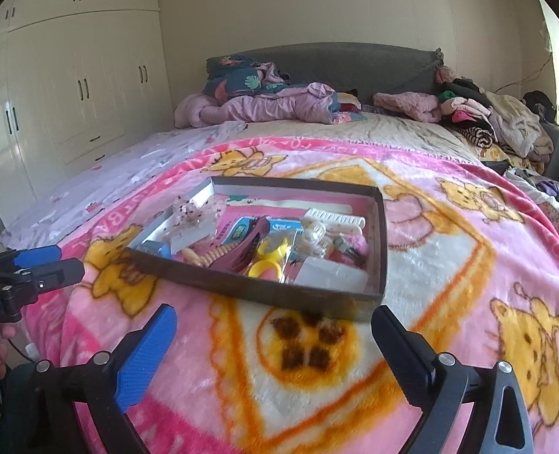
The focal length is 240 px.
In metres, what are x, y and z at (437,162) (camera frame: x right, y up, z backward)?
(0.465, 0.196, -0.583)

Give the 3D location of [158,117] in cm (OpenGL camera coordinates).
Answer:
(-141.4, 132.0, -238.2)

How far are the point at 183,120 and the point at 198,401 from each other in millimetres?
1767

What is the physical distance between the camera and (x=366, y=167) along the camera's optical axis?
53.1 cm

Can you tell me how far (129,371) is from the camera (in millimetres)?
60

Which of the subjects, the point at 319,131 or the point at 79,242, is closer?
the point at 79,242

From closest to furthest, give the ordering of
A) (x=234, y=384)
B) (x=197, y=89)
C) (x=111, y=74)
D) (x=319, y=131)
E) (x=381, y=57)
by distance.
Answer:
1. (x=234, y=384)
2. (x=319, y=131)
3. (x=381, y=57)
4. (x=111, y=74)
5. (x=197, y=89)

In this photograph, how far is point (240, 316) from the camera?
0.713 ft

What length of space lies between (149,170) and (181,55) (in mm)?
2427

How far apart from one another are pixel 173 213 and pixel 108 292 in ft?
0.510

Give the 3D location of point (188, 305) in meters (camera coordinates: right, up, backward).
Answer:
(-0.097, -0.082, -0.234)

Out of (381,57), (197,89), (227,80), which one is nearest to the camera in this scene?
(227,80)

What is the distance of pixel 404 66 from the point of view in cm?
140.3

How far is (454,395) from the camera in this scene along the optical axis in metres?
0.043

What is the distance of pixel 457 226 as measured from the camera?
0.309m

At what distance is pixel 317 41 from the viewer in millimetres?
1687

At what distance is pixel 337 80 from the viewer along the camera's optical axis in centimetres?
167.1

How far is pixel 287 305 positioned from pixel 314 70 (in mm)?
2051

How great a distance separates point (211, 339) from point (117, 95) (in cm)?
265.6

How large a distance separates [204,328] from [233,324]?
0.095ft

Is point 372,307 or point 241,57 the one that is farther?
point 241,57

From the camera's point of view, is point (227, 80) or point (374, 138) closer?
point (374, 138)

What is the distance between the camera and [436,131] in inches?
39.99
